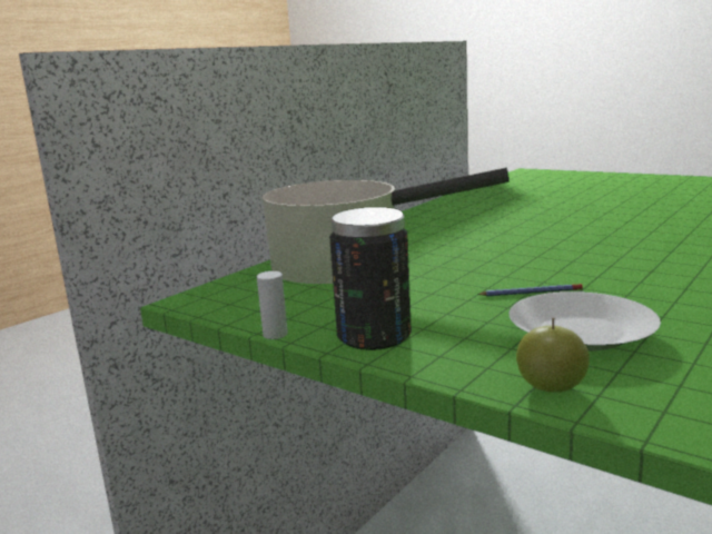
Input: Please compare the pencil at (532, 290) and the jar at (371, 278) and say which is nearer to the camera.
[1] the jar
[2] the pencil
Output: [1]
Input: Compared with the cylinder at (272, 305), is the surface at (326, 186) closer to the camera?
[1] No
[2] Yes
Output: [1]
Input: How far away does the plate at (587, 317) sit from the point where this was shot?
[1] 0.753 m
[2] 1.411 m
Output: [1]
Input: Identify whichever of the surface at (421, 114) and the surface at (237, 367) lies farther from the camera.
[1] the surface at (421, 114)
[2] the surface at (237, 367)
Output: [1]
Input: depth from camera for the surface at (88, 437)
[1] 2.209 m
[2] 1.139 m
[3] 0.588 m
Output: [1]
